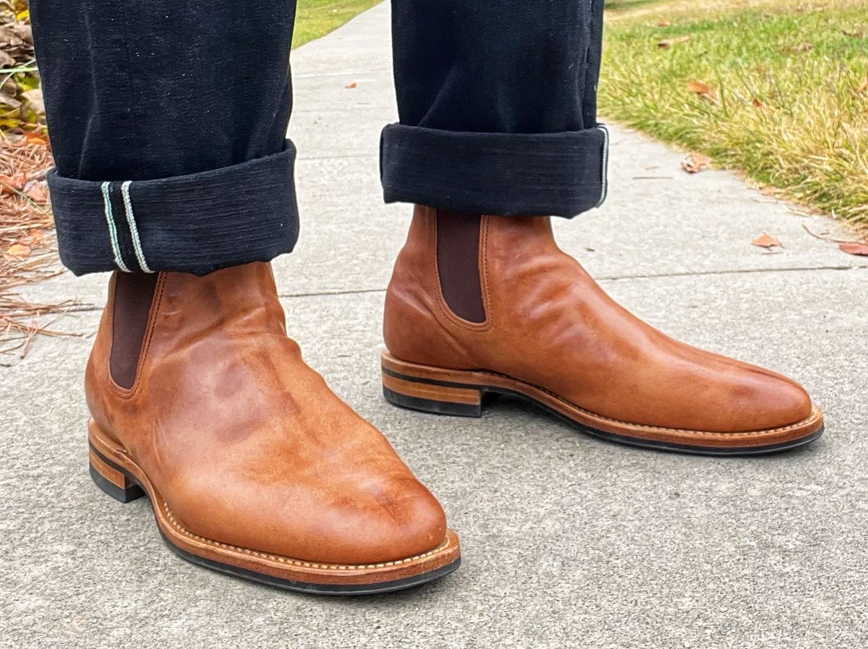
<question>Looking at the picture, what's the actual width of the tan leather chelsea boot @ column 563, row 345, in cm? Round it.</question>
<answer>approximately 9 centimeters</answer>
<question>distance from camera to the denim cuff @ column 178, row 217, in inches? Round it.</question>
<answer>approximately 33 inches</answer>
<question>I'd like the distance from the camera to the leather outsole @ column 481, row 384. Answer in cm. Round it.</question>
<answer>approximately 104 centimeters</answer>
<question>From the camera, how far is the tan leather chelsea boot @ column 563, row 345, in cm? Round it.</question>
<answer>approximately 99 centimeters</answer>
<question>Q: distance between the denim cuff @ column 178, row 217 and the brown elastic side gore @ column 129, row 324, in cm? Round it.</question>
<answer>approximately 10 centimeters</answer>
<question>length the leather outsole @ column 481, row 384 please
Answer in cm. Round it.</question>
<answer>approximately 30 centimeters</answer>
